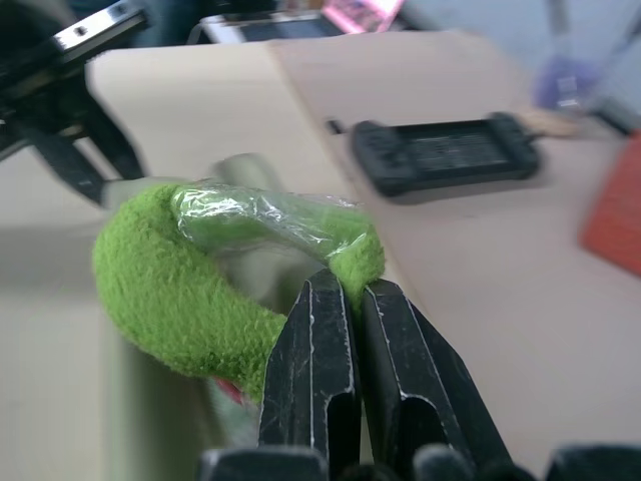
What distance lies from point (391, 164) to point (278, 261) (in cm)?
29.8

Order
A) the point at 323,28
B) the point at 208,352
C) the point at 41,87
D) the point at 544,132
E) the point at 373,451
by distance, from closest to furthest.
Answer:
1. the point at 373,451
2. the point at 208,352
3. the point at 41,87
4. the point at 544,132
5. the point at 323,28

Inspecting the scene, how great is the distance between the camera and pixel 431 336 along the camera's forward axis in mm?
68

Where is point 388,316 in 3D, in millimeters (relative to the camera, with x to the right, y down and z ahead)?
(13, 13, 72)

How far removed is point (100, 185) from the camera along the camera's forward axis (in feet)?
0.707

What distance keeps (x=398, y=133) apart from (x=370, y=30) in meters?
0.678

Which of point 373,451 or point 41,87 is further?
point 41,87

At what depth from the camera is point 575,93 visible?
1.612ft

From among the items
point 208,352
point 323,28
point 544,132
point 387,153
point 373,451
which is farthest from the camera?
point 323,28

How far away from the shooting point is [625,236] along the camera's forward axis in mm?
354

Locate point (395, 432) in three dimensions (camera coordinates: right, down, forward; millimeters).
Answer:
(12, 29, 60)

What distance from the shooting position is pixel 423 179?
0.386 m

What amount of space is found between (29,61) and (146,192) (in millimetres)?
134

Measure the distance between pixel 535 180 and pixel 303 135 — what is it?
10.58 inches

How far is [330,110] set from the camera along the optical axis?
1.626ft

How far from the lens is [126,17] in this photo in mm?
180

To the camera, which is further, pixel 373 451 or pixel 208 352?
pixel 208 352

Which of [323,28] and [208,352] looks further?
[323,28]

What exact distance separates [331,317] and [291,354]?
11 mm

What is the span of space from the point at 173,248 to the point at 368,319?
0.176 ft

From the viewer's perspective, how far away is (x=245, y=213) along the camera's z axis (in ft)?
0.334

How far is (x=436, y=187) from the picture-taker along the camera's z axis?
0.400 m

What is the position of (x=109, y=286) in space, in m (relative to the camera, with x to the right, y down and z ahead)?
(-0.050, 0.010, 0.095)
